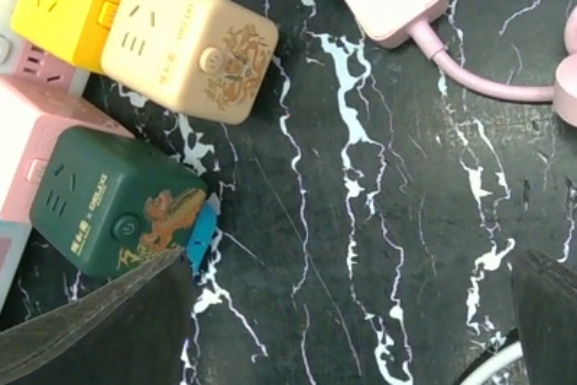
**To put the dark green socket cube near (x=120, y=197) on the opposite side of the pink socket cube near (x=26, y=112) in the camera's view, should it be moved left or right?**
Left

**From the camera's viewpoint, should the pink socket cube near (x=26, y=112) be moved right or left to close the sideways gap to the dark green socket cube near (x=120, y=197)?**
Right

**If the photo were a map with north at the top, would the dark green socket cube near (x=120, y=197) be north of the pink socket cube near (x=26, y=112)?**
No

